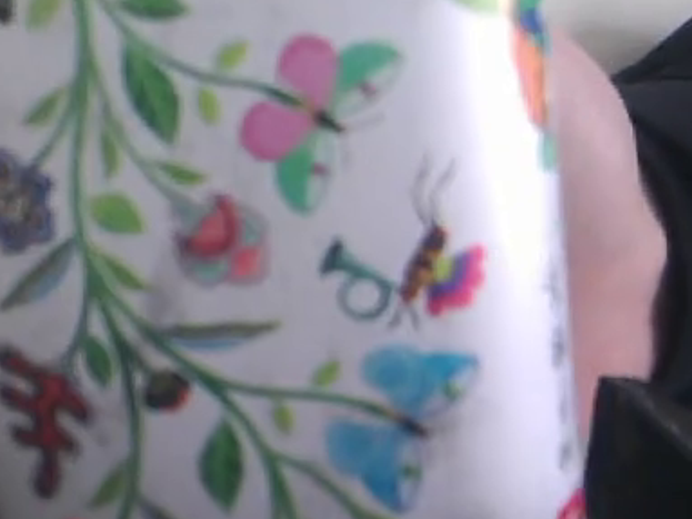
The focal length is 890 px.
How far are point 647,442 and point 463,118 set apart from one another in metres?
0.05

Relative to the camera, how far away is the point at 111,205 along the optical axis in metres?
0.08

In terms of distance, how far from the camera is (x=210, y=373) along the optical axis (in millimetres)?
84

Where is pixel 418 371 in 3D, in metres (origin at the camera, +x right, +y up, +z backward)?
(0.007, -0.010, -0.085)

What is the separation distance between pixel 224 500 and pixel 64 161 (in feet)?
0.12

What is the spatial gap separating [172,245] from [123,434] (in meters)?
0.02

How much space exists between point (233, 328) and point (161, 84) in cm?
2.3

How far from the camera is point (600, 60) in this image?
0.30 metres

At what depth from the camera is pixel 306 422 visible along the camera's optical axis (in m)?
0.09

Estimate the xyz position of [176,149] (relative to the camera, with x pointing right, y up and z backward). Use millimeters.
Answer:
(-15, 10, -79)

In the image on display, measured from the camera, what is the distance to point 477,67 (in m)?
0.08

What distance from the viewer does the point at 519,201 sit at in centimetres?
8.5

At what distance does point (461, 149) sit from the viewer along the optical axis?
81mm

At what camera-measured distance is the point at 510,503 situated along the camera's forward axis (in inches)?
3.56

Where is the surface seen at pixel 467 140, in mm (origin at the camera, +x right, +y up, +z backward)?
(11, 11, -81)

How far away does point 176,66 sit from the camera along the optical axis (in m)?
0.08

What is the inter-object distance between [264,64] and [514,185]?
0.03 m
